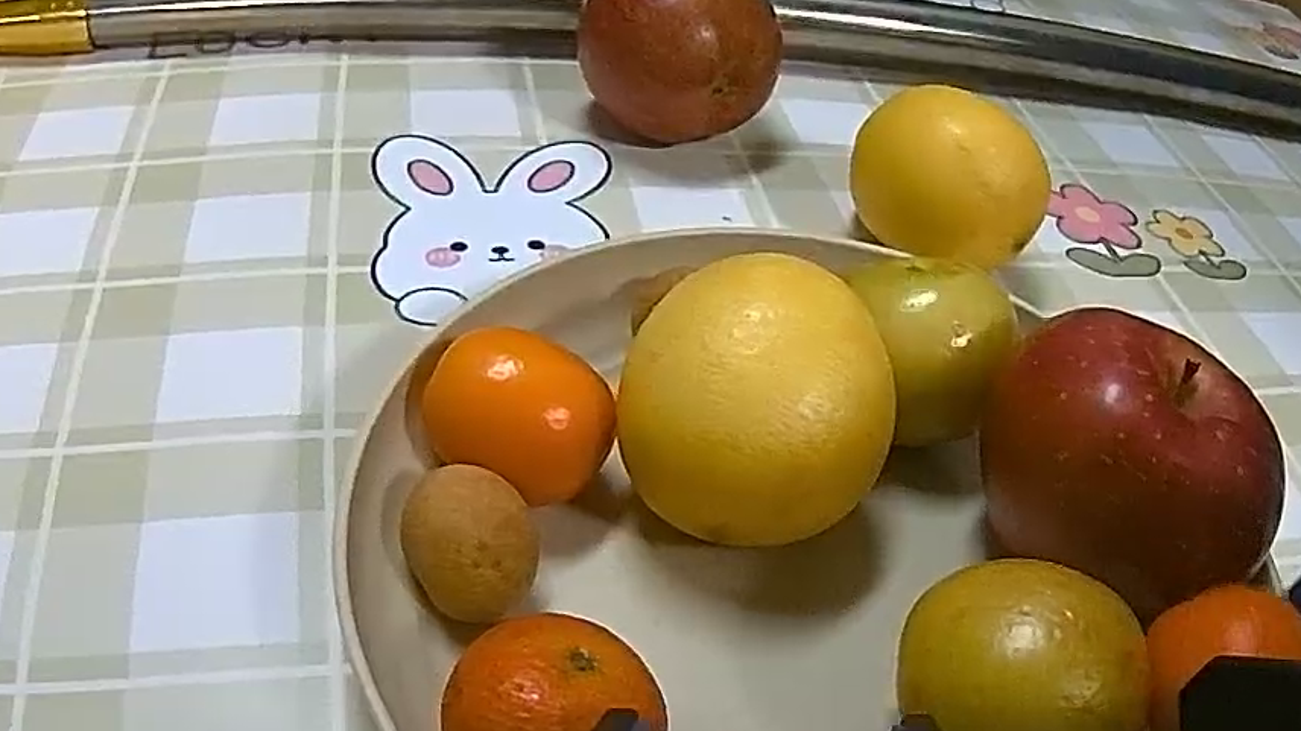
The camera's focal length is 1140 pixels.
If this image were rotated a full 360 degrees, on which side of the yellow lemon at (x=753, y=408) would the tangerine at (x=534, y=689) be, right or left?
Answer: Left.
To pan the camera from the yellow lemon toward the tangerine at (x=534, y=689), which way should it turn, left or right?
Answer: Left.
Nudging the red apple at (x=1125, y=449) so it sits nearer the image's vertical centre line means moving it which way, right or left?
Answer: Left.
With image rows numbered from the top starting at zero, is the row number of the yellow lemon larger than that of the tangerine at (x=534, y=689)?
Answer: No.
